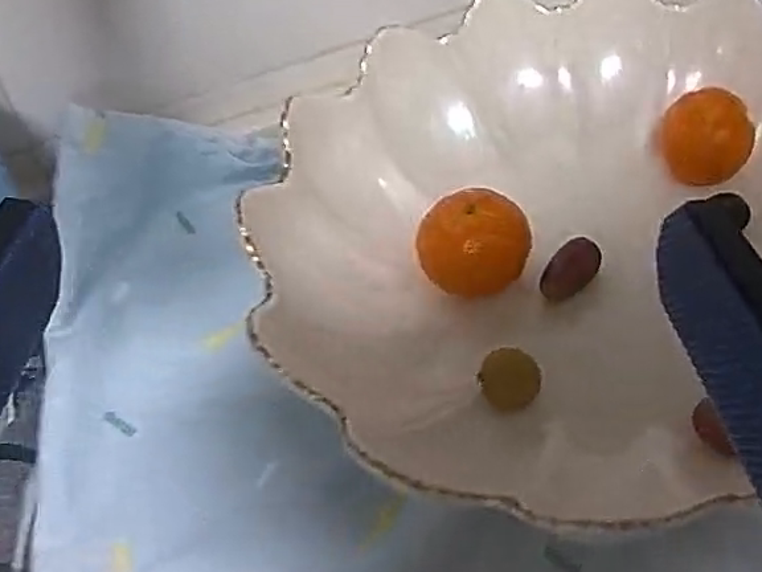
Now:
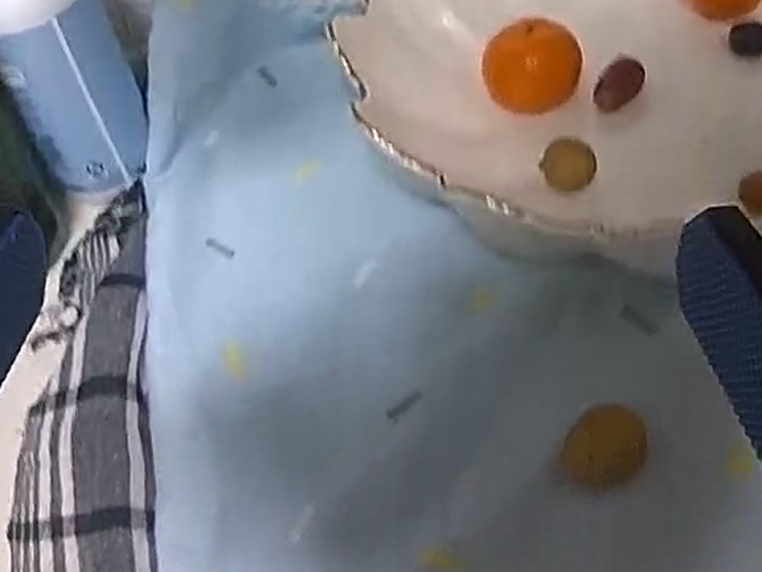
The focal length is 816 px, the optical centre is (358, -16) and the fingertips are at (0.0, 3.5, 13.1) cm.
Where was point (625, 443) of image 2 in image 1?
out of view
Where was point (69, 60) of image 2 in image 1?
out of view
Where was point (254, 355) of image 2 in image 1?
[143, 555]
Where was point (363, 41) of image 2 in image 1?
[276, 220]
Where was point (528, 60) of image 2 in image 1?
[467, 244]
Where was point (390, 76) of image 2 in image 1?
[306, 262]
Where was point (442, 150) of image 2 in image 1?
[357, 356]
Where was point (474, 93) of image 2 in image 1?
[407, 275]
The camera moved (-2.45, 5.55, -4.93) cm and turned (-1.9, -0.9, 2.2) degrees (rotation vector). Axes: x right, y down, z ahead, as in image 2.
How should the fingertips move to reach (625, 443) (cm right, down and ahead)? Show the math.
In image 1: out of view, so can't triangulate
Depth ≈ 20.9 cm
Right of the camera ≈ 8.1 cm
Down from the camera ≈ 13.9 cm
Offset = (right, down, depth) - fingertips = (8.1, 13.9, 20.9) - (0.0, 3.5, 13.1) = (8.1, 10.4, 7.8) cm
Between the fingers? no
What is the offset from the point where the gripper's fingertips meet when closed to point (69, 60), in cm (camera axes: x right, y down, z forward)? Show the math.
In image 1: out of view, so can't triangulate
Depth ≈ 33.9 cm
Right of the camera ≈ -12.6 cm
Down from the camera ≈ 3.3 cm
Offset = (right, down, depth) - fingertips = (-12.6, 3.3, 33.9) - (0.0, 3.5, 13.1) = (-12.6, -0.2, 20.8) cm
Between the fingers? no
